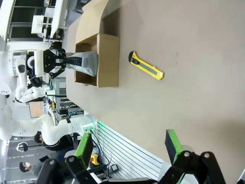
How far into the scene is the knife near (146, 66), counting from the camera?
Approx. 0.38 m
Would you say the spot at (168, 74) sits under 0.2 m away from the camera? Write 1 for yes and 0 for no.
0
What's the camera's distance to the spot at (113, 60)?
Approx. 0.47 m
